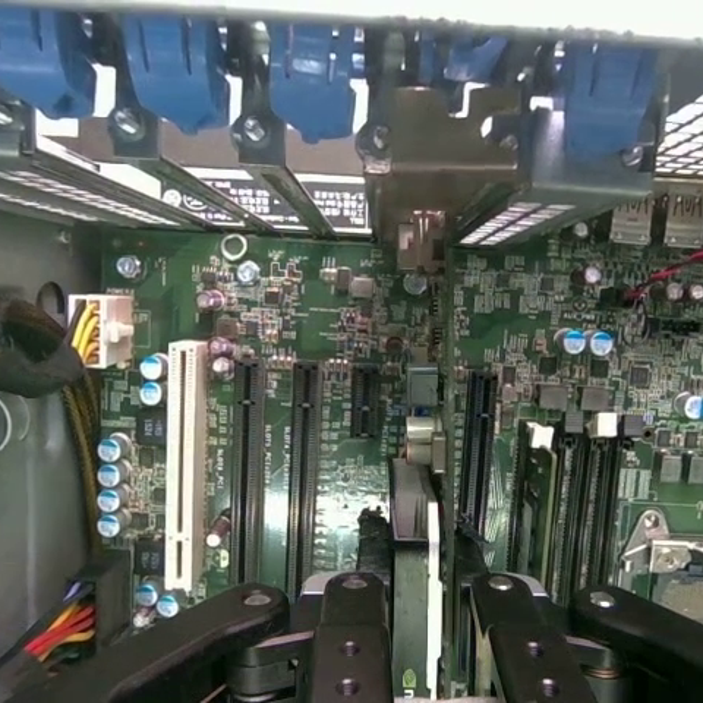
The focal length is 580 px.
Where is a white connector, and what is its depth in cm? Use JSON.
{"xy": [188, 396], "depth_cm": 19.5}
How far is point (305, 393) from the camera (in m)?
0.205
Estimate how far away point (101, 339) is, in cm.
18.0
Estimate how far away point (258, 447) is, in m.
0.208
